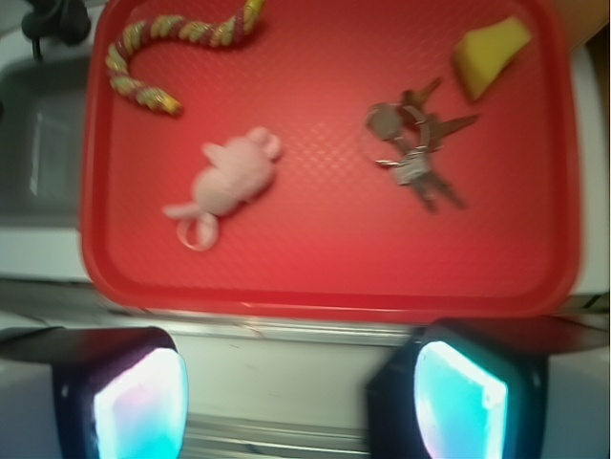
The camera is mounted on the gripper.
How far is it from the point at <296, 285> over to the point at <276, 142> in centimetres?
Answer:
It's about 11.8 cm.
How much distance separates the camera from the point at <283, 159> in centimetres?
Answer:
Approximately 26.4 cm.
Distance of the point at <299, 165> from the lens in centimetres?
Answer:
It's roughly 26.3 cm from the lens.
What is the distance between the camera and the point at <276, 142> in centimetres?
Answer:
About 25.4 cm from the camera.
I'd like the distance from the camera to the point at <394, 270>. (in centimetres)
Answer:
25.5 cm from the camera.
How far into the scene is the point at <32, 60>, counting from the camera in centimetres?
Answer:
Looks like 29.9 cm.
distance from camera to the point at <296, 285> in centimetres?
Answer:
Estimated at 26.3 cm.
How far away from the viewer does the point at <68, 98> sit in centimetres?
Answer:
29.3 cm or so.
